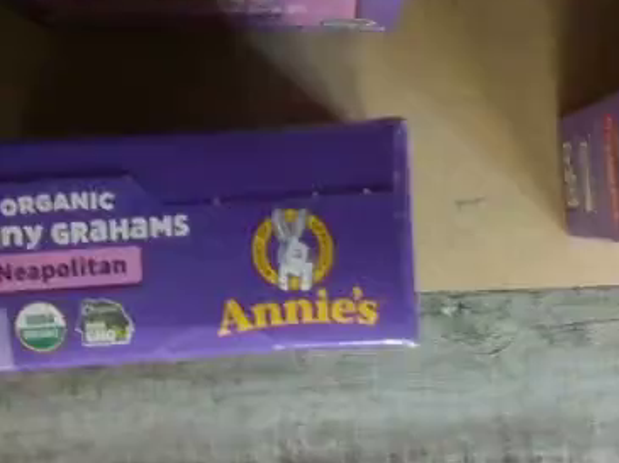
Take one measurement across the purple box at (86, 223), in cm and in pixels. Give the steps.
Real span: about 4.3 cm
Edge pixels: (82, 142), (94, 364)
Span in pixels = sqrt((94 - 82)^2 + (364 - 142)^2) = 222 px
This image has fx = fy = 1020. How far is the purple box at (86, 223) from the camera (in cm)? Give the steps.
Depth = focal length * real span / span in pixels = 1020 * 4.3 / 222 = 19.8 cm
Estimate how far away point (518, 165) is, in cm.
40.0
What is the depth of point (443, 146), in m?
0.401
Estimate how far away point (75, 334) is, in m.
0.199
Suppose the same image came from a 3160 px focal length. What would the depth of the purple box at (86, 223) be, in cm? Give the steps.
Depth = focal length * real span / span in pixels = 3160 * 4.3 / 222 = 61.2 cm
